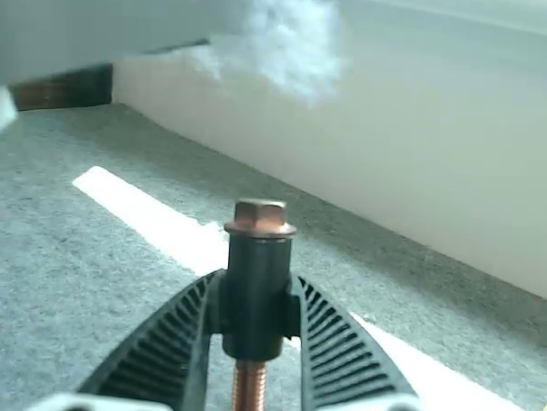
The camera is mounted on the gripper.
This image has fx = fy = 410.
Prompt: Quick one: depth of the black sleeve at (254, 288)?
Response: 11.6 cm

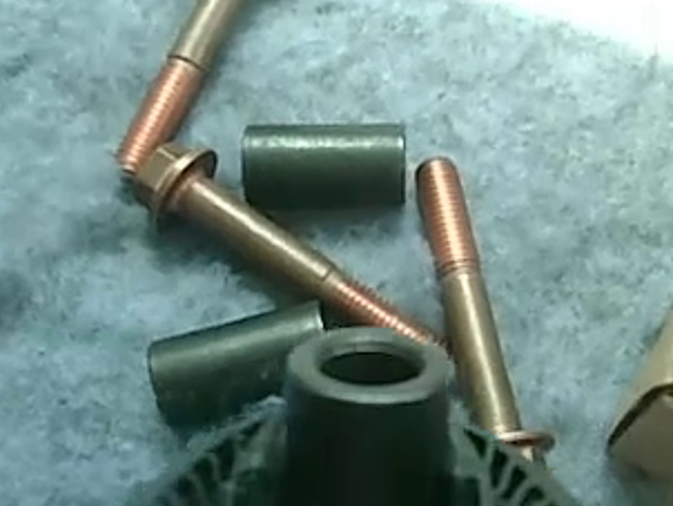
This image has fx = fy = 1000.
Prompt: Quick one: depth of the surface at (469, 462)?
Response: 11.6 cm

